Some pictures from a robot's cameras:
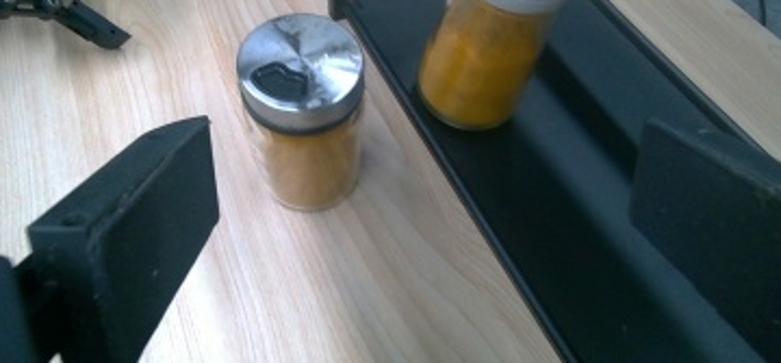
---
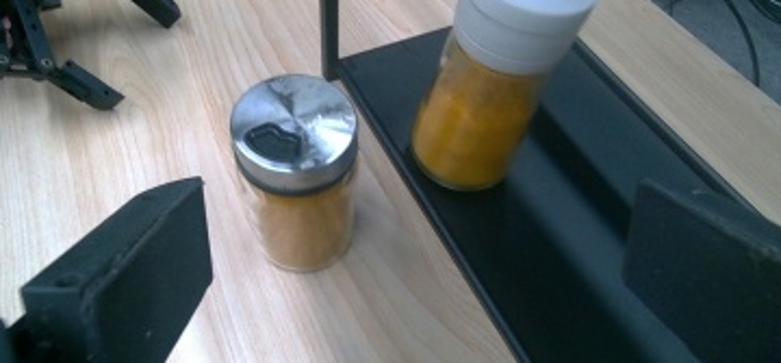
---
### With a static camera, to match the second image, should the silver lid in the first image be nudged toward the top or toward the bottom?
Toward the bottom

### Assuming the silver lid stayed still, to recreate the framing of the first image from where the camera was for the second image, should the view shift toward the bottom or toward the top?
Toward the bottom

